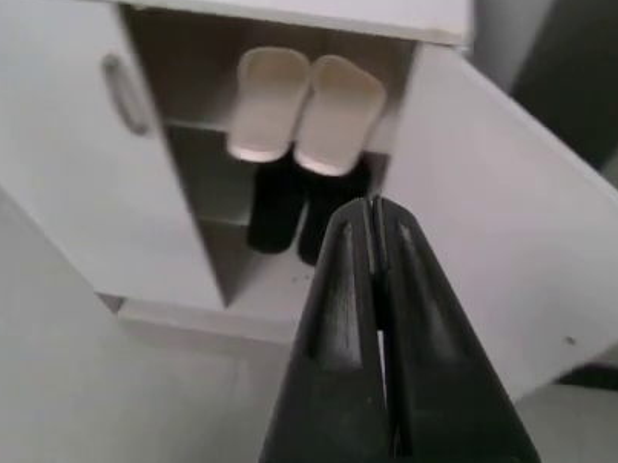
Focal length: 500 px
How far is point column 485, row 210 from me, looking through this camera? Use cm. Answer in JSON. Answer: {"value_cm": 47}
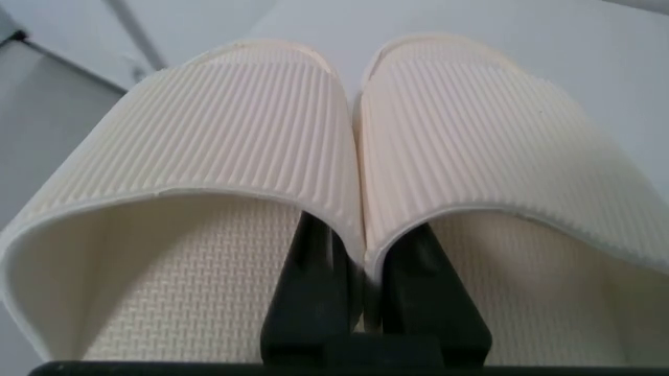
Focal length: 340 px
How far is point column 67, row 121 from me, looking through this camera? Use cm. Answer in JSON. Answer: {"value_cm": 146}
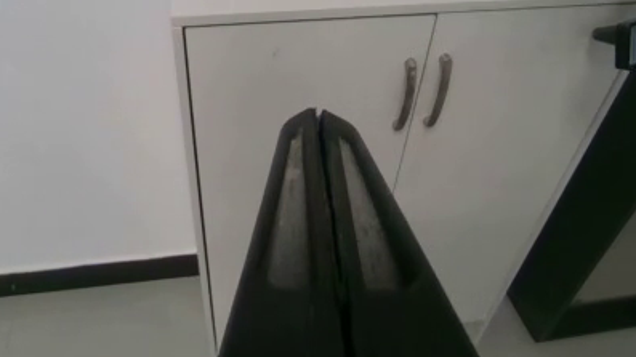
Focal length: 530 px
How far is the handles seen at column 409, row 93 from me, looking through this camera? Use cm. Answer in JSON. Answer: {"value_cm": 63}
